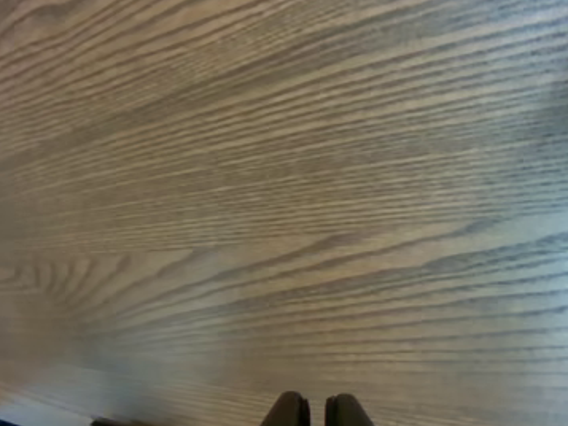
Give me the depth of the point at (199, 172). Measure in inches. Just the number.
11.3

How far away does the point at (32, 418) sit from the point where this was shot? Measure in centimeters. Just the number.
71.5

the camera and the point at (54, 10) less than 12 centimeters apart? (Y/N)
N

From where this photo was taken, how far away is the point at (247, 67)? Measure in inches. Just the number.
9.3

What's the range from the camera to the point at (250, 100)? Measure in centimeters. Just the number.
24.4

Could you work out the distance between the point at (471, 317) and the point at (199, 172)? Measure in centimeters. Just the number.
16.0

